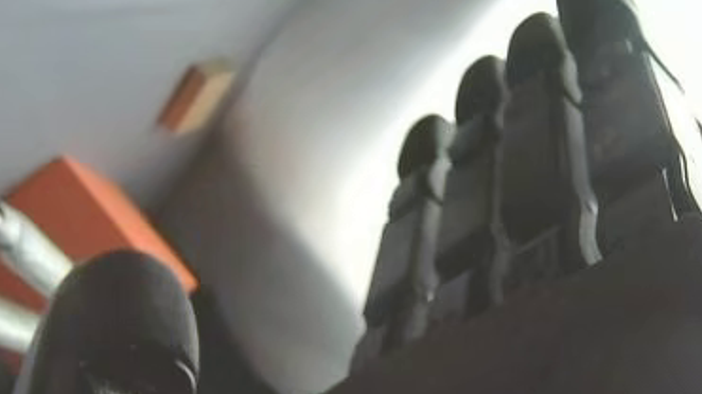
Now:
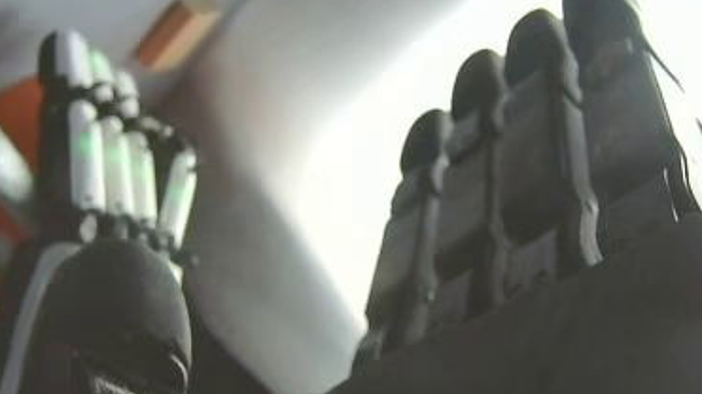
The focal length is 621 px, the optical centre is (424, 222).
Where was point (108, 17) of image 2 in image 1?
[125, 93]
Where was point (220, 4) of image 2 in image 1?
[234, 64]
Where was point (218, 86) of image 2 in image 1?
[245, 140]
